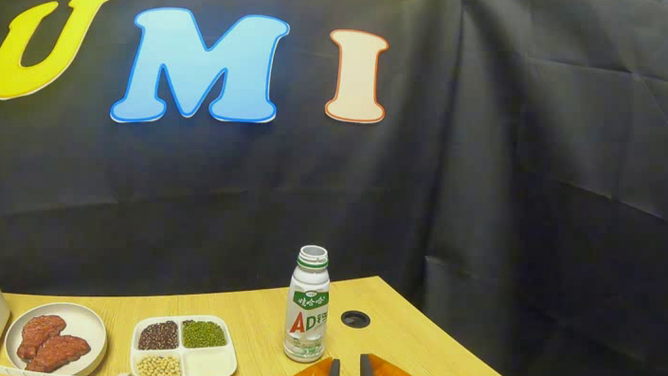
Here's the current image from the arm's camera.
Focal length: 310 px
<question>Where along the depth axis is the bottle at <307, 306>, counting from the camera, in cm? Leave out the unit.</question>
<answer>35.3</answer>
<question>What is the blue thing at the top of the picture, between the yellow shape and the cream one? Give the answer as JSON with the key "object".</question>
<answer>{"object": "letter M"}</answer>
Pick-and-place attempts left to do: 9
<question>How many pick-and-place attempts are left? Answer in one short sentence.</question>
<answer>There are 9 pick-and-place attempts left.</answer>
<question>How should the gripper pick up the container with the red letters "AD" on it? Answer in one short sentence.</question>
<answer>Grip it gently around its sides and keep it upright, since its top looks open.</answer>
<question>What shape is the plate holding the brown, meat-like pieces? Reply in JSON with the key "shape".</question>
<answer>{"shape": "round"}</answer>
